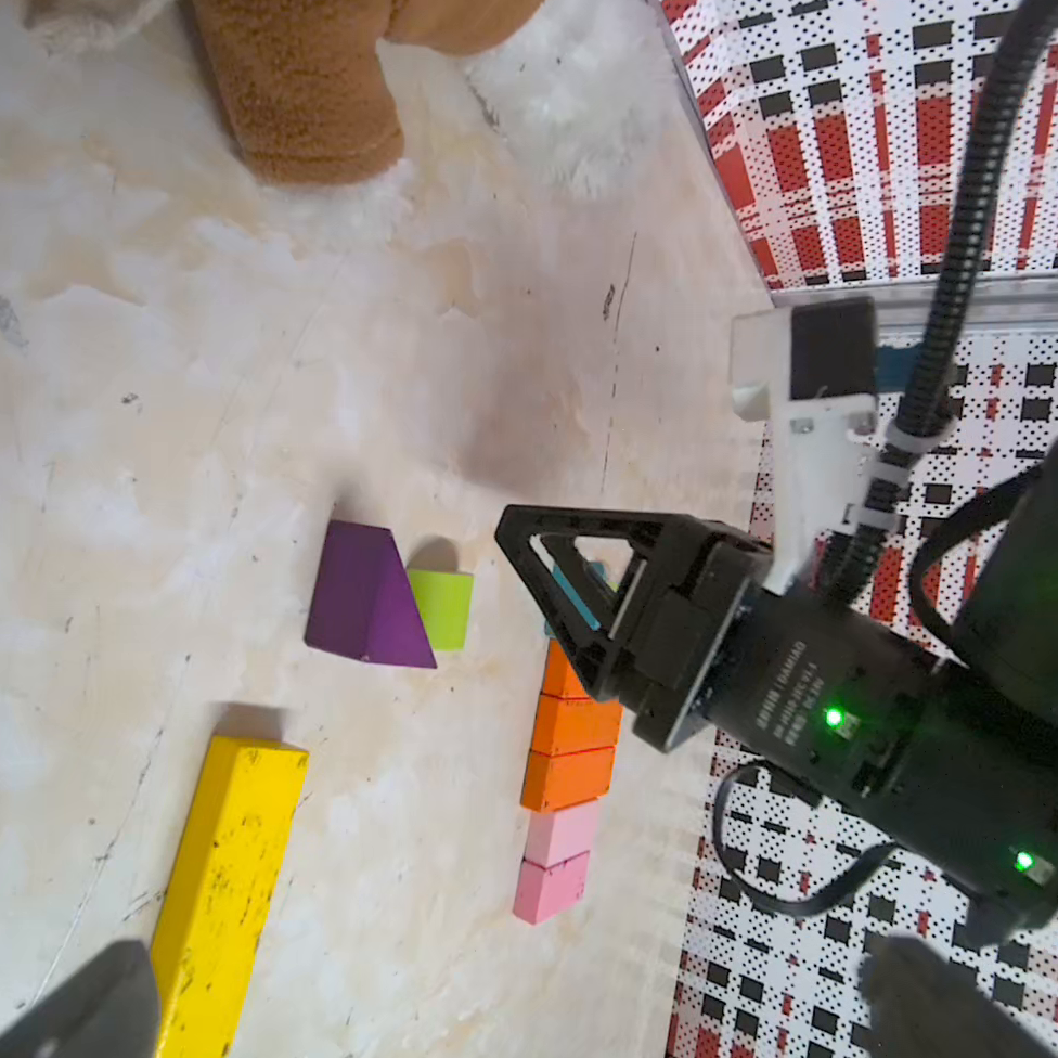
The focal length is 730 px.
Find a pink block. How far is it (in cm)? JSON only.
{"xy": [551, 887], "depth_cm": 40.8}
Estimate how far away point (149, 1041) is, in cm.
9.7
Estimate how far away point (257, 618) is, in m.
0.232
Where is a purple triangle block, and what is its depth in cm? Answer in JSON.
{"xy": [363, 620], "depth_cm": 24.1}
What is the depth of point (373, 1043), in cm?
31.0
